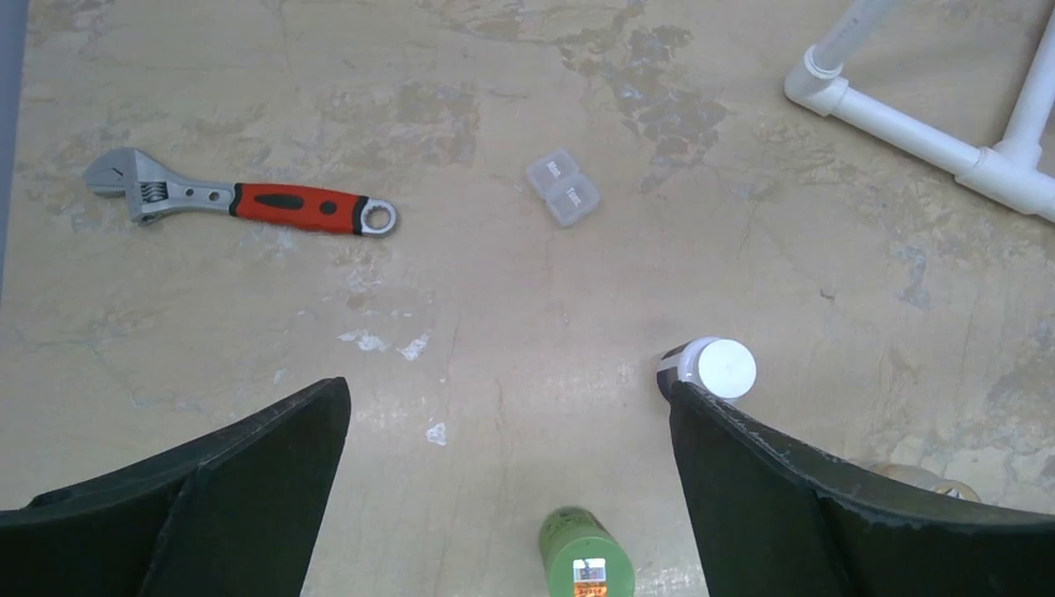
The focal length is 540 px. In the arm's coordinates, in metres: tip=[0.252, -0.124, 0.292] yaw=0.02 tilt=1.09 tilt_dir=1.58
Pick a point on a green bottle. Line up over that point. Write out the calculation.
Green bottle: at (584, 556)
Going straight down, the gripper lands at: (512, 422)
Offset right in the picture ≈ 0.042 m
Offset up in the picture ≈ -0.077 m
Picture right, in the arm's axes = (cos(yaw), sin(yaw)) = (cos(0.02), sin(0.02)) = (1.000, 0.020)
Picture up, in the arm's axes = (-sin(yaw), cos(yaw)) = (-0.020, 1.000)
Move = offset right × picture right + offset up × picture up = 0.042 × (1.000, 0.020) + (-0.077) × (-0.020, 1.000) = (0.044, -0.076) m
Goal = tip + move = (0.252, -0.124) + (0.044, -0.076) = (0.296, -0.200) m
Distance to move = √(0.044² + (-0.076)²) = 0.088 m
Lined up before the move (within 0.02 m)? 0.088 ≥ 0.02, so no
